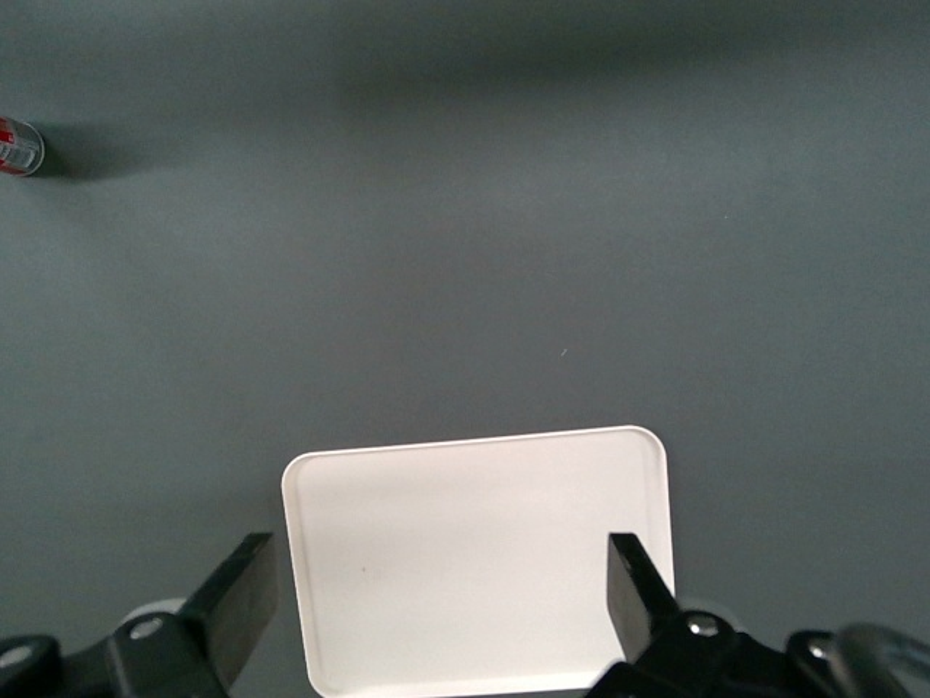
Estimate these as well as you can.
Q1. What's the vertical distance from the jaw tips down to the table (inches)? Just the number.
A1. 15.5

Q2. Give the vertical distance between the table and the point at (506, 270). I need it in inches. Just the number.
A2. 0.0

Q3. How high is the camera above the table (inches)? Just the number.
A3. 21.4

